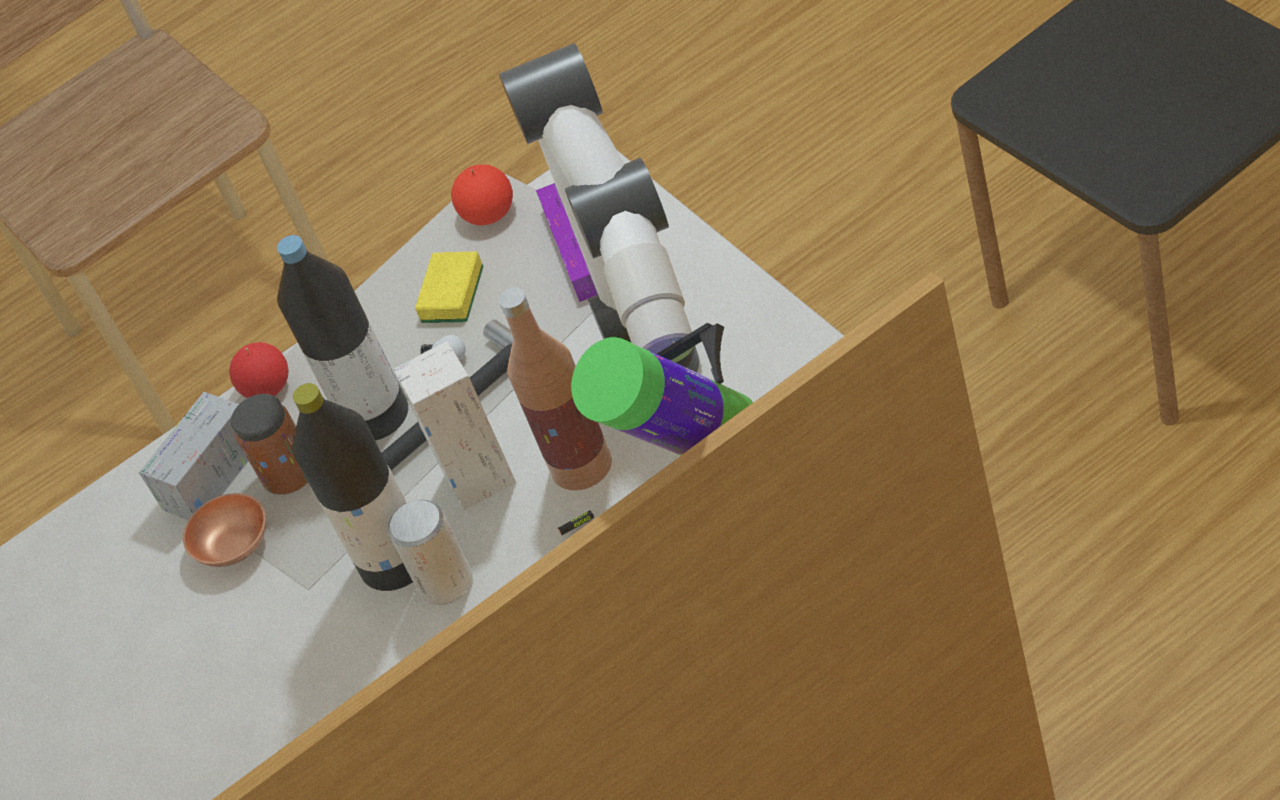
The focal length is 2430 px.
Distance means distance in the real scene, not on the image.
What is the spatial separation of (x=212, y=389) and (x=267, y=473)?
4.653 feet

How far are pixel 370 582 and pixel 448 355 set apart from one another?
0.287 metres

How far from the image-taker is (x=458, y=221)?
3.216m

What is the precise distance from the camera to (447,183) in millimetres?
4519

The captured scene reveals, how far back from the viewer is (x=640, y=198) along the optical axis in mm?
2673

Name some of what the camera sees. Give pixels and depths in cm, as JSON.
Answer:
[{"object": "bottle", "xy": [651, 396], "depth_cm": 246.0}, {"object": "box", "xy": [455, 425], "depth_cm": 279.5}]

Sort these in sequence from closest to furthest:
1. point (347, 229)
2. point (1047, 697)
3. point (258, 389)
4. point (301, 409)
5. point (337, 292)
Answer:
point (301, 409)
point (337, 292)
point (258, 389)
point (1047, 697)
point (347, 229)

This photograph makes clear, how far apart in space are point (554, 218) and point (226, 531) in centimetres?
58.0

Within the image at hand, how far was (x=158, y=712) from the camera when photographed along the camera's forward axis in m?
2.806

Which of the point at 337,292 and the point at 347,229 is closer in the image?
the point at 337,292

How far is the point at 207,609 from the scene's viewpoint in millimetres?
2889

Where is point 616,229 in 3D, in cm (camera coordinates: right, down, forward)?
(-2.6, -18.7, 266.6)

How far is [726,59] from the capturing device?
14.943 ft

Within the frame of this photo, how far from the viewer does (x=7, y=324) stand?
456.1 cm

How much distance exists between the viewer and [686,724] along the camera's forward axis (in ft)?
9.050

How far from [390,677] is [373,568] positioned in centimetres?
39.2

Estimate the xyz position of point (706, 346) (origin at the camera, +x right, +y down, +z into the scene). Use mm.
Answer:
(71, -57, 2592)

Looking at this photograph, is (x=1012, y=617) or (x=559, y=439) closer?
(x=559, y=439)
